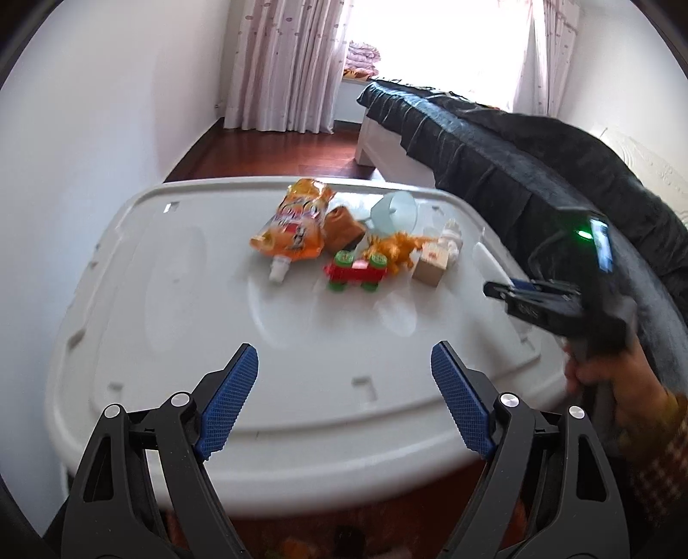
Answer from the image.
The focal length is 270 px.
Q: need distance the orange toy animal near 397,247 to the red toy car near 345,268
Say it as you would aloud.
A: eighty-two millimetres
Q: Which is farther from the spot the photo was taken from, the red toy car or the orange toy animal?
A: the orange toy animal
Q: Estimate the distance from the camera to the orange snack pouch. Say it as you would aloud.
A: two hundred ninety-two millimetres
